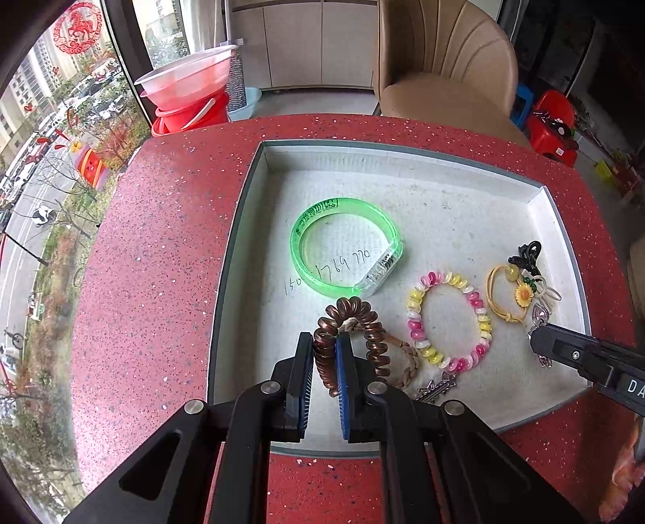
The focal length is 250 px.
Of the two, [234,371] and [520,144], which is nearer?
[234,371]

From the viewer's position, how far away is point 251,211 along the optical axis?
0.171 m

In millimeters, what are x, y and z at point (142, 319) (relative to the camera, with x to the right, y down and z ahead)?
(-144, 35, 155)

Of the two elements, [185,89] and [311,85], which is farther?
[311,85]

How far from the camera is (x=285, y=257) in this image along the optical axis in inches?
6.80

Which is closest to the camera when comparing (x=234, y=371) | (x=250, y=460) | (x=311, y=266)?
(x=250, y=460)

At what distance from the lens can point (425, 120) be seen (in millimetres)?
457

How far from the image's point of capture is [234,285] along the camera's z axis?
0.481ft

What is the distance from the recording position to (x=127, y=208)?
0.197 m

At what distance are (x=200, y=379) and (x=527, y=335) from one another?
252mm

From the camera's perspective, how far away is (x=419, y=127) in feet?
0.822

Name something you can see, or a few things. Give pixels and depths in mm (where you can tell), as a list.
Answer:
- red speckled bench [161, 262]: 174 mm
- green bangle [347, 250]
- brown coil hair tie [351, 323]
- shallow white tray [403, 161]: 189 mm
- sunflower [520, 296]: 156 mm
- braided brown band [407, 359]

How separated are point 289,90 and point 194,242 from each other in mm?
1534

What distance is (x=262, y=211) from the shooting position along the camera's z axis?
0.185 meters

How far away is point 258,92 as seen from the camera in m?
1.052

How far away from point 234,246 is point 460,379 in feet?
0.570

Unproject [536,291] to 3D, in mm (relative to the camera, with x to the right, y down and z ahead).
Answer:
(188, 14, 162)

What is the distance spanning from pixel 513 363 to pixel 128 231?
0.362 metres
